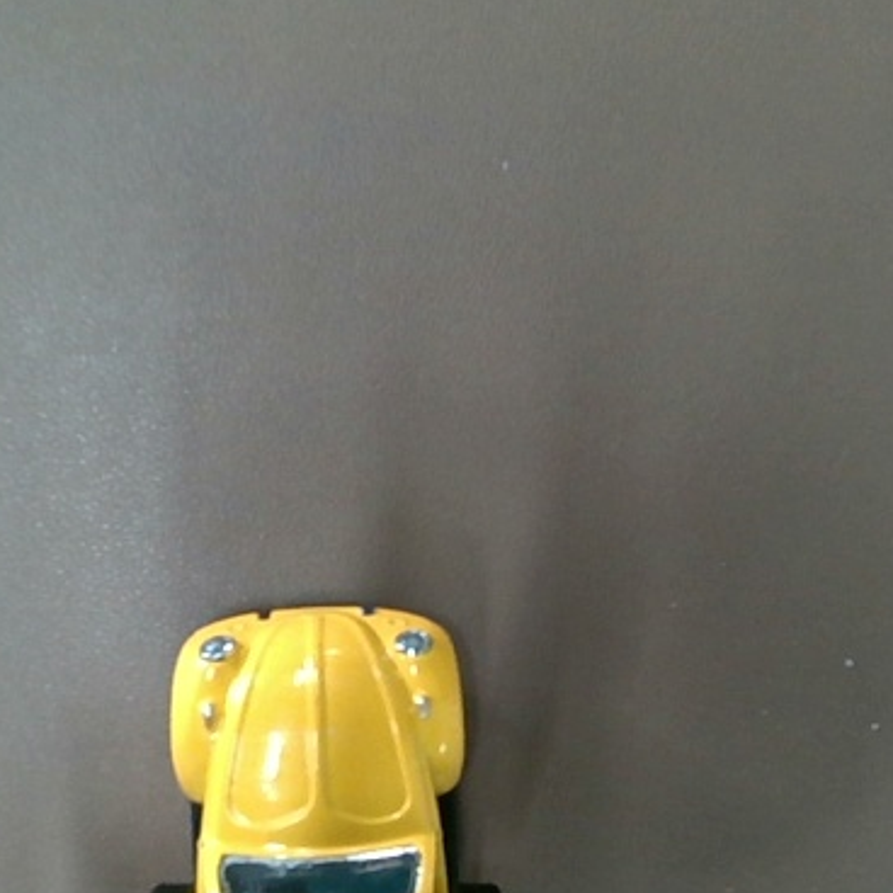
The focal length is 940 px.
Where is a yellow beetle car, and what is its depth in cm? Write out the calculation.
Position in the image: (319, 886)
Endpoints: (197, 881), (445, 876)
Size in pixels = √((445 - 197)² + (881 - 876)²) = 248 px
Real size ≈ 3.7 cm
Distance = focal length × real size / size in pixels = 940 × 3.7 / 248 = 14.0 cm
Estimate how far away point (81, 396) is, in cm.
16.2
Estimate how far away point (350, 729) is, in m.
0.144
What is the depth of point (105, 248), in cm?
16.0
